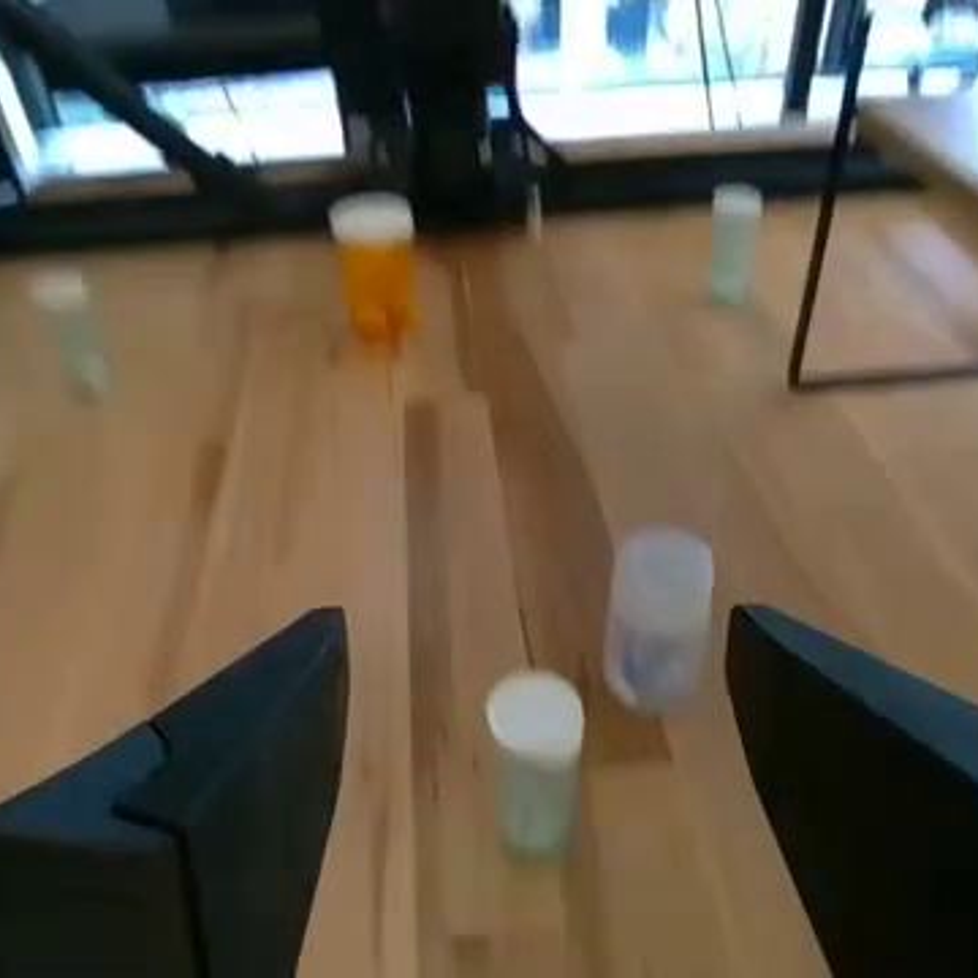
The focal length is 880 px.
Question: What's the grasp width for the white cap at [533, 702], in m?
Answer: about 0.026 m

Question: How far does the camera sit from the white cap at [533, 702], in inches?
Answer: about 9.5 in

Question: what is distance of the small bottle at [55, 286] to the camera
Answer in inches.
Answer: about 17.9 in

